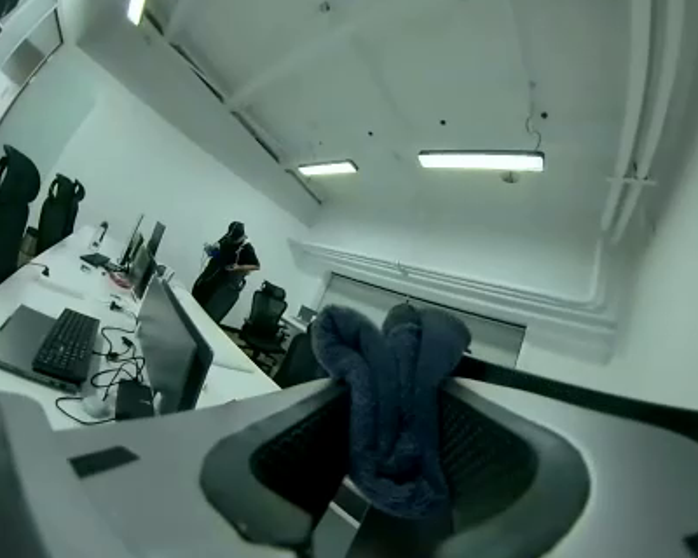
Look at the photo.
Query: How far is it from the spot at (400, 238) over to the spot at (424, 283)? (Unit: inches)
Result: 35.0 in
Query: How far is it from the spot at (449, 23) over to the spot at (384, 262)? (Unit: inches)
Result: 115.4 in
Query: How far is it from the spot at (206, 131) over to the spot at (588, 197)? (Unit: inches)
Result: 218.0 in
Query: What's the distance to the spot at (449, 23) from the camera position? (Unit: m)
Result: 1.391 m
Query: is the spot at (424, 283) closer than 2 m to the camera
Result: Nope
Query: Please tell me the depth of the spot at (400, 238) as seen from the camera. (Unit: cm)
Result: 400.5 cm
